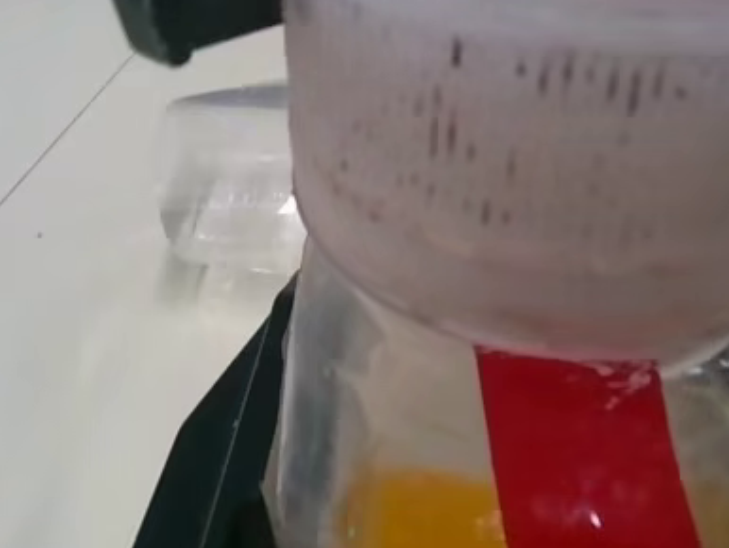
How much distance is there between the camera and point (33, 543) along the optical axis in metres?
0.208

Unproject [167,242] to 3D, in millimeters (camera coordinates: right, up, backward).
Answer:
(-73, 12, -287)

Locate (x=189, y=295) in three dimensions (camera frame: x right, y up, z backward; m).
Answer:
(-0.060, -0.007, -0.265)

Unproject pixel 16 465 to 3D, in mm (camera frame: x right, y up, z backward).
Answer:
(-98, -54, -226)

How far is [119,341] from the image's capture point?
0.255m

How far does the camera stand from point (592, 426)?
59 millimetres

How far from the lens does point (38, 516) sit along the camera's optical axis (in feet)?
0.698

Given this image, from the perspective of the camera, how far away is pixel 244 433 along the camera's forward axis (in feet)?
0.225

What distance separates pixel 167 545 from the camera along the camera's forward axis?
0.203 feet

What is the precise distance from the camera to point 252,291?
263mm

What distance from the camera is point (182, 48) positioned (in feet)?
0.201

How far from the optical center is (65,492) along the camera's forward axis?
21.8cm

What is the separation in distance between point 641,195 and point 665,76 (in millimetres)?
10

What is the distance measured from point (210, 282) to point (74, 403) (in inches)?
2.28
